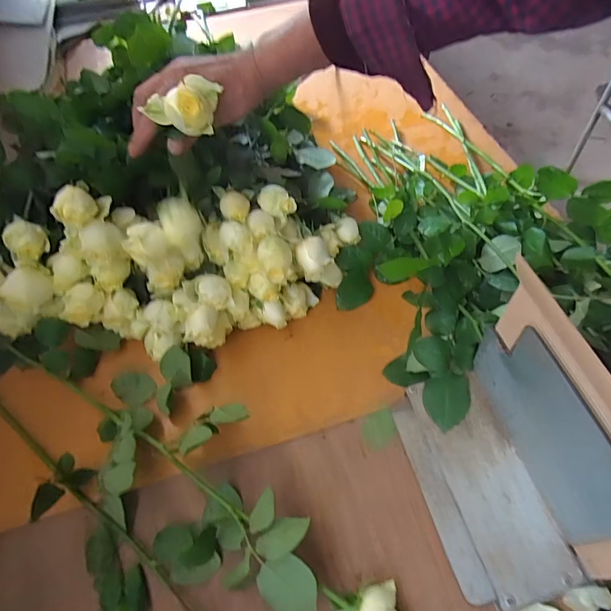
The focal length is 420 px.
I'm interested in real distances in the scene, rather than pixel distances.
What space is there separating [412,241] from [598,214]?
21.3cm

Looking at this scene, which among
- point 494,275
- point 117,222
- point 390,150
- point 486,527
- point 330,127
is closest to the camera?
point 486,527

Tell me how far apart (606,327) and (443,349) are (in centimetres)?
15.6

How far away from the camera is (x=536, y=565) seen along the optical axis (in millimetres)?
347

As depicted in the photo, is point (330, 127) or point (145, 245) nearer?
point (145, 245)

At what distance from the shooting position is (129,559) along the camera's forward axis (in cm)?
41.3

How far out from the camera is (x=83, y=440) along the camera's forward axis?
0.487 m

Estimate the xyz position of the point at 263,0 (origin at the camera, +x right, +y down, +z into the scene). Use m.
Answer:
(-0.091, -0.708, 1.020)

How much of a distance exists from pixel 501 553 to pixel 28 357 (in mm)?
566

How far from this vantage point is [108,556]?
41.2cm

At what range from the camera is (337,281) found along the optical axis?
0.552 m

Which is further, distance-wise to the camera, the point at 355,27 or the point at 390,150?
the point at 390,150

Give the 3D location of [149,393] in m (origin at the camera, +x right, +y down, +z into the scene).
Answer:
(-0.179, 0.105, 0.507)

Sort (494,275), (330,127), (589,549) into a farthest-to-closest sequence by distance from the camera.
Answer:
(330,127), (494,275), (589,549)

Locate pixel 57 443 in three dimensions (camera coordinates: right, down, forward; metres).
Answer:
(-0.272, 0.155, 0.488)

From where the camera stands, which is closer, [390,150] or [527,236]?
[527,236]

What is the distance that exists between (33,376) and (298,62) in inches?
18.39

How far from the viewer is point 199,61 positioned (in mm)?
418

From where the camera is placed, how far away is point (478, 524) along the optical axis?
37.3 cm

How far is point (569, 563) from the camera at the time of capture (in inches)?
13.50

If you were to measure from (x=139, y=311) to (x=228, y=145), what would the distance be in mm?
248

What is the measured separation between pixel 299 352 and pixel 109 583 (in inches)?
11.55

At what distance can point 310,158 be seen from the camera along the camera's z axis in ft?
1.939
